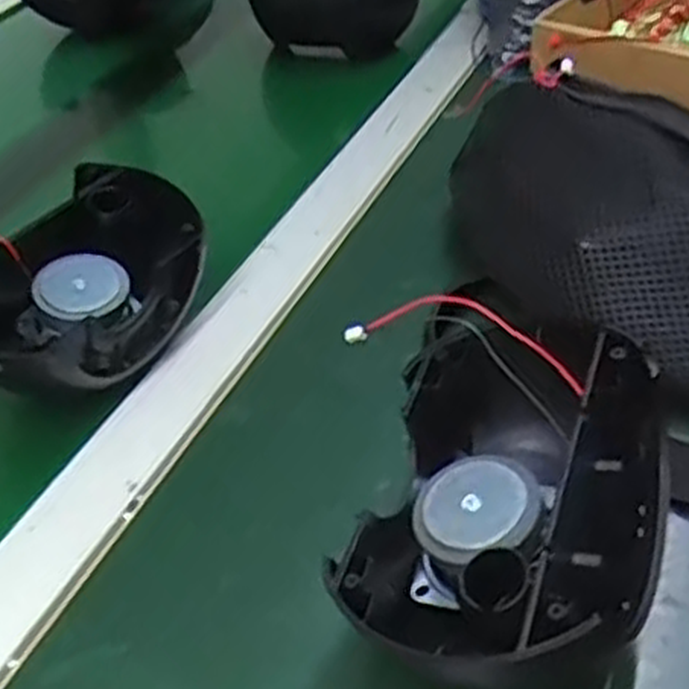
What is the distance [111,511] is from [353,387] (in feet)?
0.415

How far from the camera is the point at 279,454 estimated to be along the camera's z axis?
1.363ft

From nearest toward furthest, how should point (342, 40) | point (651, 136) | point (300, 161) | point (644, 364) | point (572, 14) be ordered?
point (644, 364) → point (651, 136) → point (572, 14) → point (342, 40) → point (300, 161)

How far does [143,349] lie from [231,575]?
12.4 centimetres

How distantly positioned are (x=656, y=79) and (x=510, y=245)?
179 millimetres

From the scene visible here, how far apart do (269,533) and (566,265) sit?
180 mm

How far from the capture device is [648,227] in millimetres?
416

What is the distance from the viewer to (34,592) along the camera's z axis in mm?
357

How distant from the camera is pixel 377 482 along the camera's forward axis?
1.303ft

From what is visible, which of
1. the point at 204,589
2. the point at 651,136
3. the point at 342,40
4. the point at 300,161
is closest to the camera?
the point at 204,589

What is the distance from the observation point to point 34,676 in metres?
0.333

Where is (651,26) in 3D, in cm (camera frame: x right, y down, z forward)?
(20.1, -20.8, 61.7)

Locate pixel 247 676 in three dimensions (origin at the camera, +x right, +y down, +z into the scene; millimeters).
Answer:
(-34, 116, 332)

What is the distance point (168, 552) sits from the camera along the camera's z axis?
14.79 inches

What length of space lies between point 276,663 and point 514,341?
0.144 meters

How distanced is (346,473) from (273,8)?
42.0 centimetres

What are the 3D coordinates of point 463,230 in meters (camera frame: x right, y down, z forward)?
(0.061, -0.059, 0.485)

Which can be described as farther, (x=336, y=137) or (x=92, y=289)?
(x=336, y=137)

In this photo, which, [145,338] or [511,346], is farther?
[145,338]

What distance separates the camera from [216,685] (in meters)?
0.330

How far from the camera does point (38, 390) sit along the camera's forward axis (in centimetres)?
41.1

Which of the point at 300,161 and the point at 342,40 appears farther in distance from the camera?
the point at 300,161

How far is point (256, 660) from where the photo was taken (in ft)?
1.105
